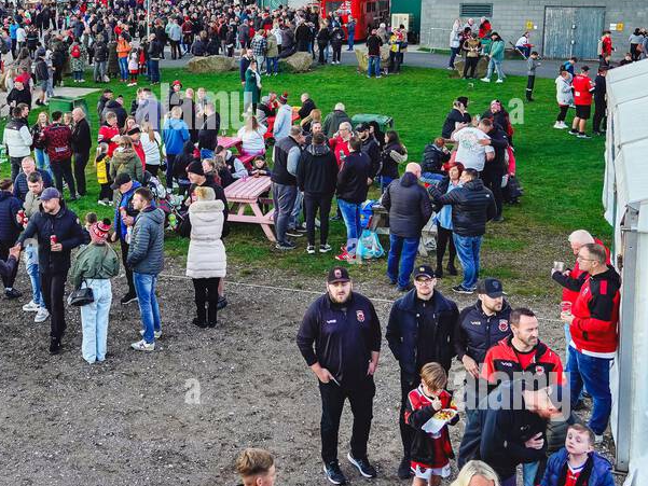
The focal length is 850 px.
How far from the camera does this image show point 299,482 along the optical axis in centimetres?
670

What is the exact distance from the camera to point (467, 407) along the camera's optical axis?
6.12 meters

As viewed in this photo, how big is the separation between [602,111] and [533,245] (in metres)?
8.20

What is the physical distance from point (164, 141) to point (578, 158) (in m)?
8.40

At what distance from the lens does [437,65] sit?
3064cm

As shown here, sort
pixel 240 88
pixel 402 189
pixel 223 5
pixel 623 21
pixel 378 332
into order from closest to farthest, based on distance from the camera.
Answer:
pixel 378 332, pixel 402 189, pixel 240 88, pixel 623 21, pixel 223 5

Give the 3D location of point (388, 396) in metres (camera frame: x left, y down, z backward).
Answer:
(-0.57, 1.40, -8.19)

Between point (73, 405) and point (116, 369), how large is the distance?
0.82m

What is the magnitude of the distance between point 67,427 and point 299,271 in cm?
465

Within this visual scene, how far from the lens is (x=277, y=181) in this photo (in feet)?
39.4

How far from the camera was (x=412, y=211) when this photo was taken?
9.96 metres

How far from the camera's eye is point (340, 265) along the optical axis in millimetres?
11388

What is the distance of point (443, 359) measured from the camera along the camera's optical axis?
688 cm

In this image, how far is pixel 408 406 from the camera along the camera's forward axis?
6.46 metres

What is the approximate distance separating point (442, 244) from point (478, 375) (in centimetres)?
496

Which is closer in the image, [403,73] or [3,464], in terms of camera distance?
[3,464]

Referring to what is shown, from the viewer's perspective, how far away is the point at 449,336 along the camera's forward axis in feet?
22.5

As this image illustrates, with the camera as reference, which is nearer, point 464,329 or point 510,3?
point 464,329

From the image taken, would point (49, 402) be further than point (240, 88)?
No

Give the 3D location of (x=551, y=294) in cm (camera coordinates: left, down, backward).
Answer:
(-268, 59, -1081)

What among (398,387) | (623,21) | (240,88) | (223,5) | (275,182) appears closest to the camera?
(398,387)

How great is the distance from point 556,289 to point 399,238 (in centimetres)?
210

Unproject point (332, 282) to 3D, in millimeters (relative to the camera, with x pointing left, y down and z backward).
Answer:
(-52, 287, -6400)
